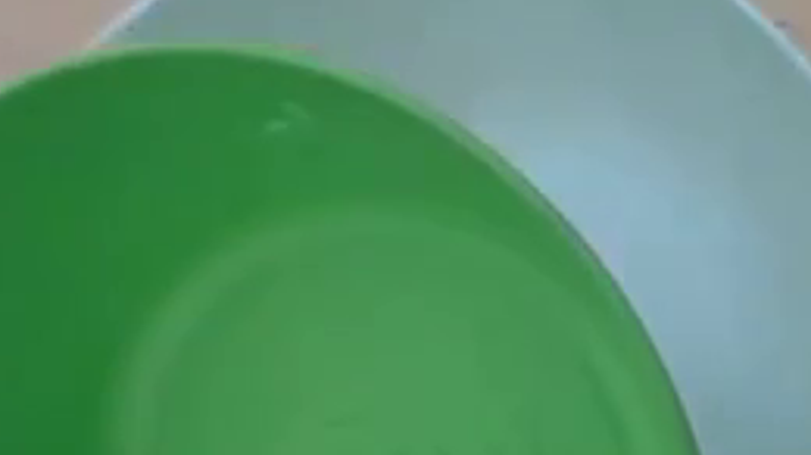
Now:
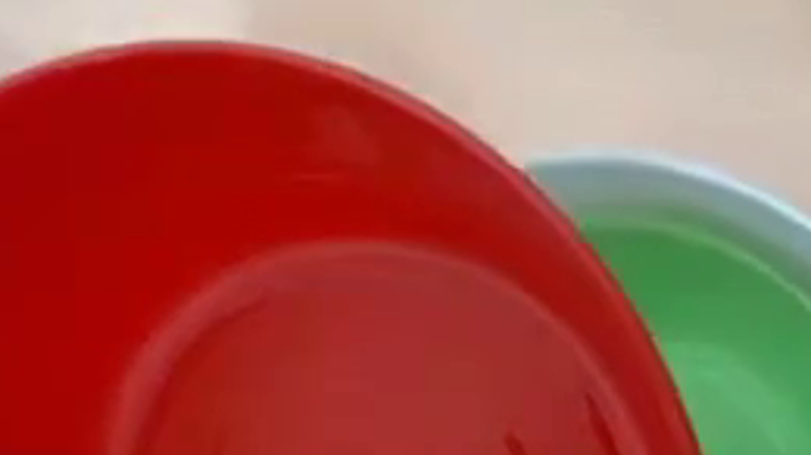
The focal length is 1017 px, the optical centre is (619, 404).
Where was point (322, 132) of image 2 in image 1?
moved
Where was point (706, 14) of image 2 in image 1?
out of view
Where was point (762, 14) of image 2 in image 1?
out of view
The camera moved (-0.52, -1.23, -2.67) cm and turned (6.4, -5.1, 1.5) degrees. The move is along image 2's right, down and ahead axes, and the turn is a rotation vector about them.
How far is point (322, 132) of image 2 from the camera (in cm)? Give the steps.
Same point in image 1: it moved, so can't triangulate
Depth by eye ≈ 12.2 cm
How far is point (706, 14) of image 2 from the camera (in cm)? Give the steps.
Same point in image 1: out of view, so can't triangulate
Depth by eye ≈ 26.4 cm
